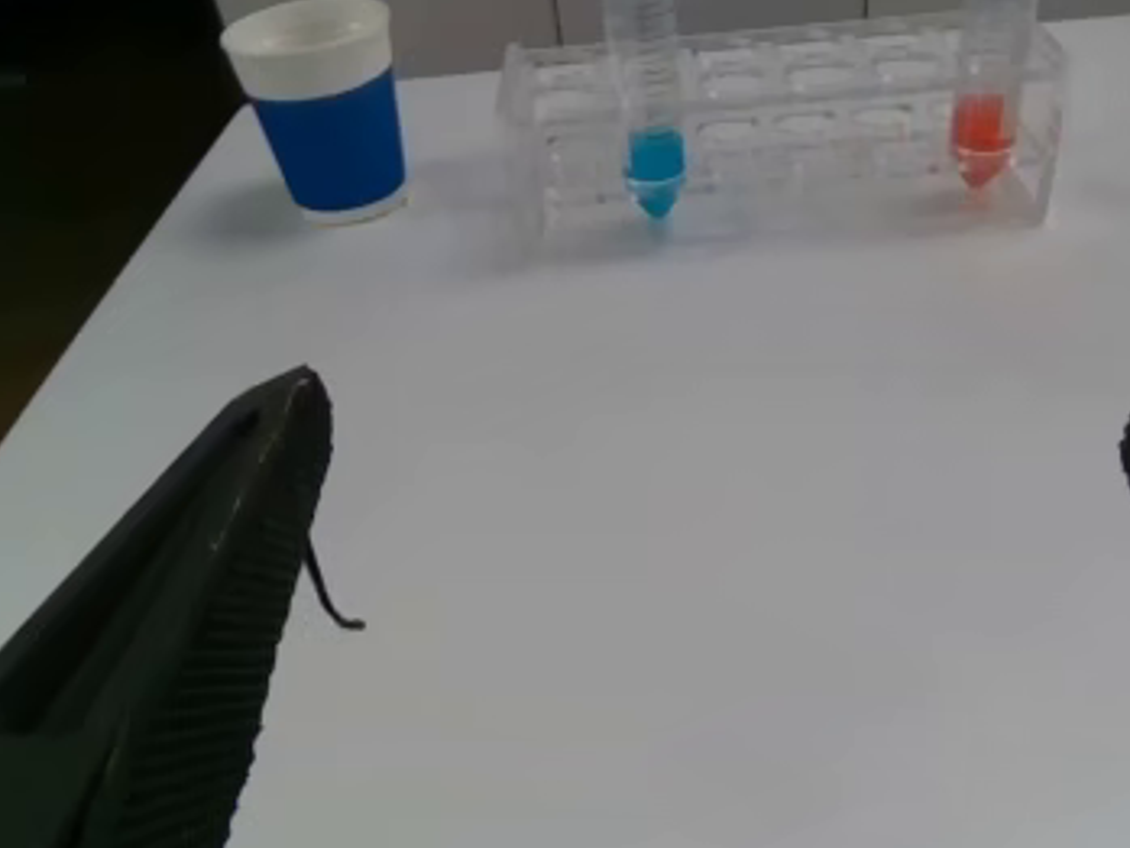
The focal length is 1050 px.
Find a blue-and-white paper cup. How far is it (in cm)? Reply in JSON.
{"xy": [312, 59], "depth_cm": 46.6}
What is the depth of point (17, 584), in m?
0.351
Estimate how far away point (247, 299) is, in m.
0.476
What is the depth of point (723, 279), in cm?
45.3
